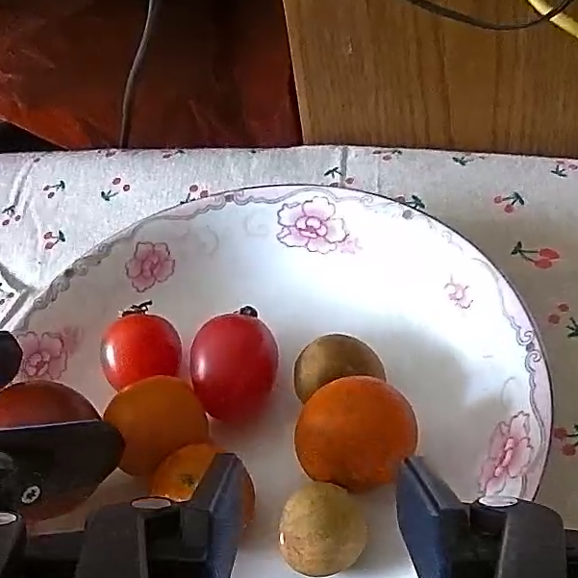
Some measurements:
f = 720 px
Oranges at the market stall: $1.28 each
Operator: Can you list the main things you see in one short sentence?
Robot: I see red, orange and brownish round produce on a flowered plate, a patterned cloth, a wooden surface and a dark cable.
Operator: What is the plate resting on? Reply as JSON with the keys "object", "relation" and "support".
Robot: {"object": "plate", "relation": "on", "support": "cherry-patterned tablecloth"}
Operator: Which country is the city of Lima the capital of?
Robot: Peru
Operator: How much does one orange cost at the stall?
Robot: $1.28
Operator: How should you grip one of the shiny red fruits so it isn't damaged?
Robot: Gently, with light even pressure
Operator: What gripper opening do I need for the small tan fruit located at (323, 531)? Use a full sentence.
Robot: Edge to edge, the small tan fruit located at (323, 531) spans 0.024m.
